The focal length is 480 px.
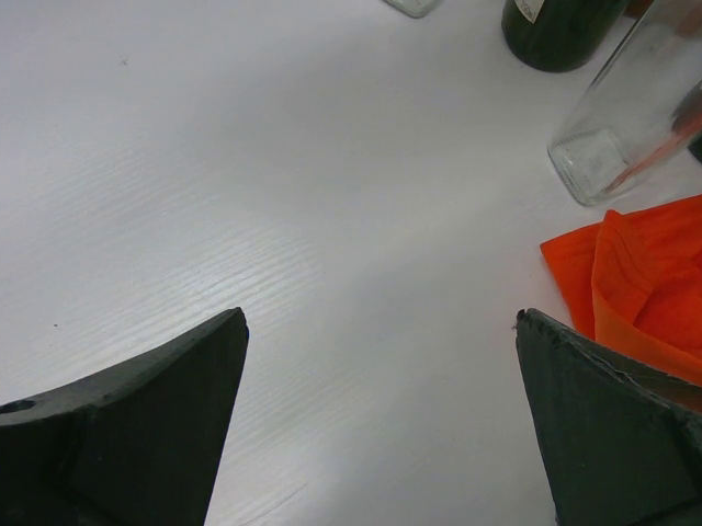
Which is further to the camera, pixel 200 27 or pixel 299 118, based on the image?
pixel 200 27

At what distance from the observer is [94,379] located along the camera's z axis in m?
0.094

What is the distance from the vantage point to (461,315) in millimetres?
280

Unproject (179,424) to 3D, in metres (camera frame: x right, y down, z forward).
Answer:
(-0.036, 0.034, 0.103)

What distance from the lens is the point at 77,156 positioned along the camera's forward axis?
1.032 feet

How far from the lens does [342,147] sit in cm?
31.3

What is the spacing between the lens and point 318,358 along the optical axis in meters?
0.274

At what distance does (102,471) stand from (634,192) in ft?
1.084

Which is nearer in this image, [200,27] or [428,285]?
[428,285]

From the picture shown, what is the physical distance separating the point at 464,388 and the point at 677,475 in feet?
0.683

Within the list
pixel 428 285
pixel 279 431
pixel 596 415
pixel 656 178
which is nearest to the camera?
pixel 596 415

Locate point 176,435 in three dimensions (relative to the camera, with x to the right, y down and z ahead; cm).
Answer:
(-3.6, 3.6, 10.1)

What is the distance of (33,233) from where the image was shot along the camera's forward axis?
0.982ft

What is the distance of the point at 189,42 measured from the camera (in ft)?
1.114

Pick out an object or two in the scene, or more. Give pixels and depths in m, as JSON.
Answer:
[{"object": "table", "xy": [251, 166], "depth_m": 0.310}]

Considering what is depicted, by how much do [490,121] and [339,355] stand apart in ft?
0.614

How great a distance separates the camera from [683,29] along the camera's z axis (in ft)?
0.631

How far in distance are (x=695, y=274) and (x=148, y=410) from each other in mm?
294
